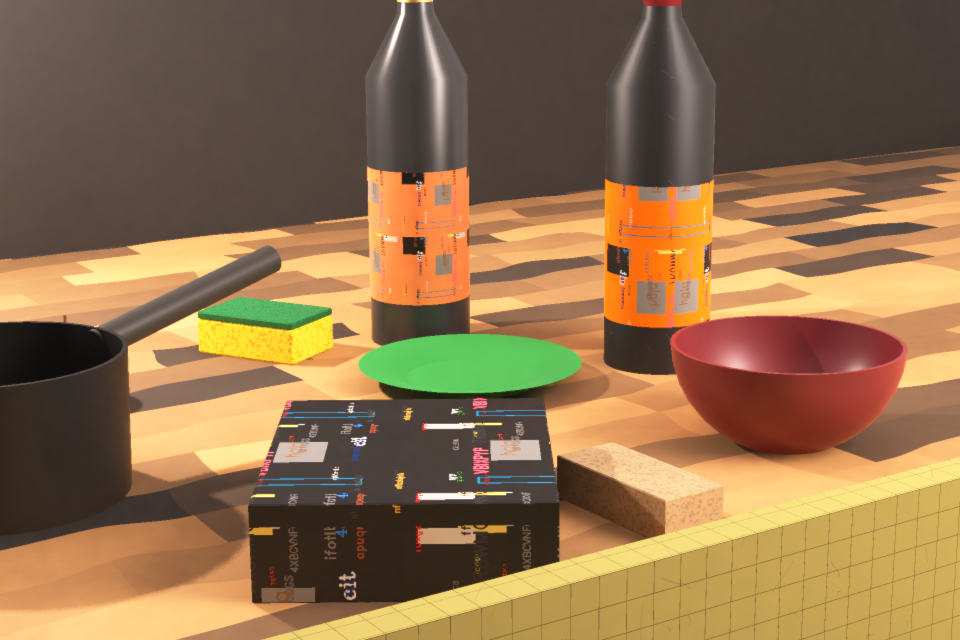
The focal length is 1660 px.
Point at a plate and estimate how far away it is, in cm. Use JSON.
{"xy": [469, 365], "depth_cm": 137.8}
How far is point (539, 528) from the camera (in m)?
0.908
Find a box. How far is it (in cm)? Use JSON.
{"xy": [637, 490], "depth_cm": 101.0}
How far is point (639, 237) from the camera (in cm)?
133.7
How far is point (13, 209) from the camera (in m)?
1.828
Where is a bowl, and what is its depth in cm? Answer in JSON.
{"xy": [787, 398], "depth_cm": 110.6}
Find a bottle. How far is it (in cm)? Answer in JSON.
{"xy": [418, 181], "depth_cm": 140.7}
